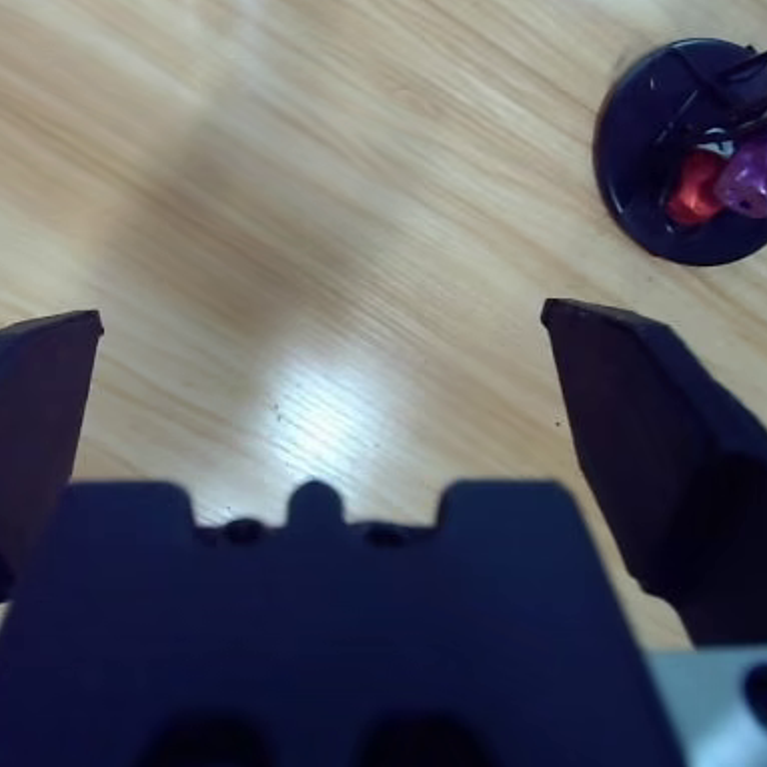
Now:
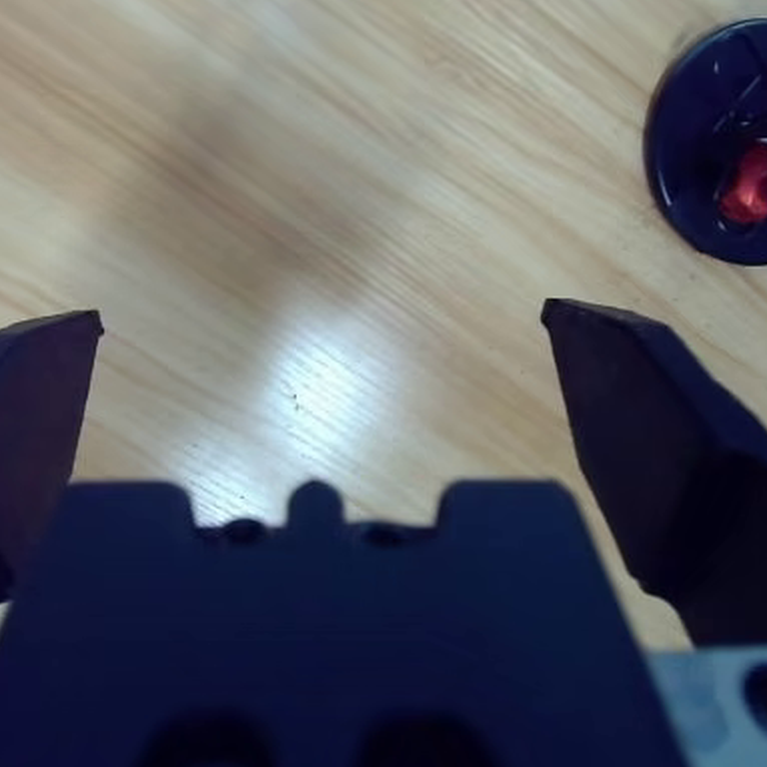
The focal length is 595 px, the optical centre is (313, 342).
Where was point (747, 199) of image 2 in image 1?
[691, 201]
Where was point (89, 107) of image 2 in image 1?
[76, 143]
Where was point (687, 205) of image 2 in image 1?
[638, 211]
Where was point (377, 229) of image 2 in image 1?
[349, 245]
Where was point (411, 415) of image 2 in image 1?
[391, 421]
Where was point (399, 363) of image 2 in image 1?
[377, 372]
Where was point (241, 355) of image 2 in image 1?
[225, 369]
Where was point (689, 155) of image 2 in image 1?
[637, 165]
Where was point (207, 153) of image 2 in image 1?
[187, 181]
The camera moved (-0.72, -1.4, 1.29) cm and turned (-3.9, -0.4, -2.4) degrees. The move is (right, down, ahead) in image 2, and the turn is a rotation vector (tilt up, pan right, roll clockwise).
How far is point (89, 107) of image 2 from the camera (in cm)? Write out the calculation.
Match in image 1: (76, 143)
Lens distortion: small
With the camera's turn undone = (76, 143) rotated by (3.9, 0.4, 2.4) degrees = (84, 87)
Shift in y = 87 - 107 = -20 px
Pixels from centre = 87 - 342 = -255 px
Depth = (focal length * move down - pixels from centre * move ahead) / shift = (595 * (-1.4) - (-255) * 1.29) / (-20) = (-833 - (-328.95)) / (-20) = -504.05 / (-20) = 25.2 cm
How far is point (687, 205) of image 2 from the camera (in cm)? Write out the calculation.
Match in image 1: (638, 211)
Lens distortion: small
With the camera's turn undone = (638, 211) rotated by (3.9, 0.4, 2.4) degrees = (655, 181)
Shift in x = 655 - 687 = -32 px
Pixels from centre = 655 - 313 = 342 px
Depth = (focal length * move right - pixels from centre * move ahead) / shift = (595 * (-0.72) - 342 * 1.29) / (-32) = (-428.4 - 441.18) / (-32) = -869.58 / (-32) = 27.2 cm
